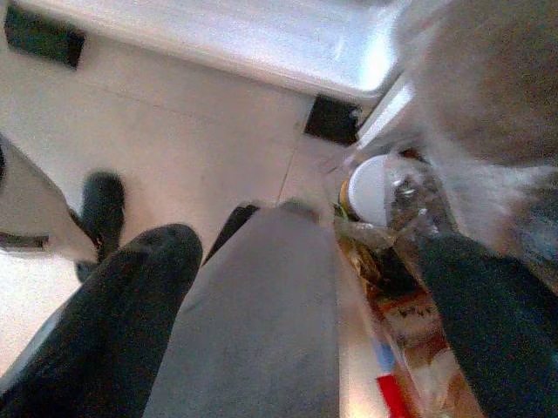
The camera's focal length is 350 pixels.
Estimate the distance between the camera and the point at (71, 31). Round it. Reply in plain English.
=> 56 cm, roughly.
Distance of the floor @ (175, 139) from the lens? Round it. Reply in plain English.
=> Looks like 59 cm.
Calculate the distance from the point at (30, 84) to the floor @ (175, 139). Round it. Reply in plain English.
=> Approximately 26 cm.
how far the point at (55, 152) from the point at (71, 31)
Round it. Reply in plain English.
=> roughly 20 cm
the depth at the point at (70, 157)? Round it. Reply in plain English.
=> Maybe 59 cm.
